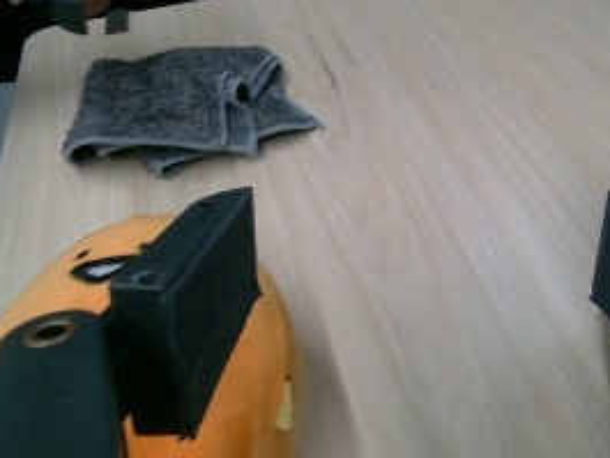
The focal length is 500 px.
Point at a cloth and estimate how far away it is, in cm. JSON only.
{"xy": [178, 107], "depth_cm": 36.3}
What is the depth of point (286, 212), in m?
0.34
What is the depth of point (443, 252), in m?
0.31
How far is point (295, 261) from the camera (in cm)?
31.0
